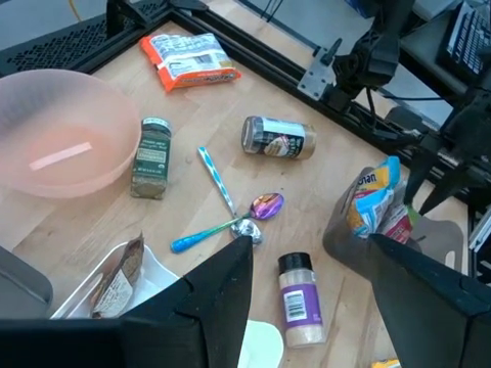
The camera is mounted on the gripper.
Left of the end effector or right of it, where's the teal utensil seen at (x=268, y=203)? For the teal utensil seen at (x=268, y=203), it's left.
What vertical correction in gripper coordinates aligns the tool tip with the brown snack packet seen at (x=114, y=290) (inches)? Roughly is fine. Move the gripper 5 inches down.
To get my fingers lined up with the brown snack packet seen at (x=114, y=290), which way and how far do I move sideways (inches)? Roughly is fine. 6 inches left, more or less.
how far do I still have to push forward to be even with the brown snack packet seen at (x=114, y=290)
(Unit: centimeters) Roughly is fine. About 14 centimeters.
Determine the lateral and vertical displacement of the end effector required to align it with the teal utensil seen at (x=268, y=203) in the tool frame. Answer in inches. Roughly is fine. It's 1 inch left and 5 inches down in the gripper's frame.
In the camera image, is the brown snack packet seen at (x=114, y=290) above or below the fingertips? The brown snack packet seen at (x=114, y=290) appears below the fingertips in the camera image.
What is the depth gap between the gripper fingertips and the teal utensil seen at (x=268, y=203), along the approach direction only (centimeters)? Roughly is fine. Roughly 35 centimeters ahead of the tips.
